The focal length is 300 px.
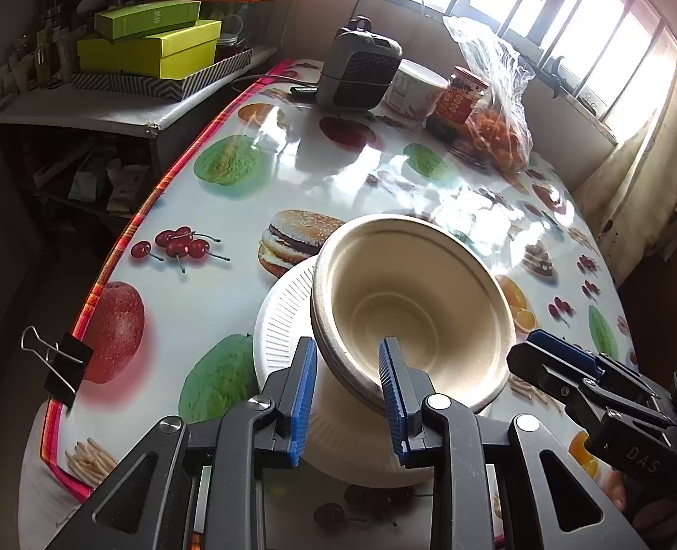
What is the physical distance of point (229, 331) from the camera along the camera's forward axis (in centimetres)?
19.6

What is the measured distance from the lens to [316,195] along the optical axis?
29.1cm

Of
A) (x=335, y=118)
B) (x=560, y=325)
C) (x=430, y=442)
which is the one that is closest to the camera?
(x=430, y=442)

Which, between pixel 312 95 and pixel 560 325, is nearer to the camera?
pixel 560 325

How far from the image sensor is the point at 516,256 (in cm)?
33.9

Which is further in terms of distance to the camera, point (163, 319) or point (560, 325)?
point (560, 325)

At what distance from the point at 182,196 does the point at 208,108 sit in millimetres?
306

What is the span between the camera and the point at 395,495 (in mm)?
159

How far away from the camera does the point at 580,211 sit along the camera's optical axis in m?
0.696

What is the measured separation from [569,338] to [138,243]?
48.2 centimetres

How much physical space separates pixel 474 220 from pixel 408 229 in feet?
0.678

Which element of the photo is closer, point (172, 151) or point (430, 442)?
point (430, 442)

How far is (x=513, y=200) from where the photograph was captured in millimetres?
428

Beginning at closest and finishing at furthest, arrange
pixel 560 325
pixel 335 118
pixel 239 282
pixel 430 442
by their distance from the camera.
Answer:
pixel 430 442 → pixel 239 282 → pixel 560 325 → pixel 335 118

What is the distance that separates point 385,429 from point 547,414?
7.77 inches

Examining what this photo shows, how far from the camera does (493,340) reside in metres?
0.167

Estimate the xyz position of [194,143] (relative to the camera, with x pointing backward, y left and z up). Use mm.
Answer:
(-292, 169, 152)

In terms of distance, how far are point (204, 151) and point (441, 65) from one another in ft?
2.038

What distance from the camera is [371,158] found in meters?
0.357

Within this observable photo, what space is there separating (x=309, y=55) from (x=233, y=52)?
0.243m

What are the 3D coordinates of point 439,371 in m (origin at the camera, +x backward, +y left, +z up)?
(-0.181, -0.066, -0.064)

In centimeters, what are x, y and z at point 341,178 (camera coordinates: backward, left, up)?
(-31.6, -0.3, 10.6)

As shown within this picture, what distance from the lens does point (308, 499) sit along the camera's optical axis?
147mm
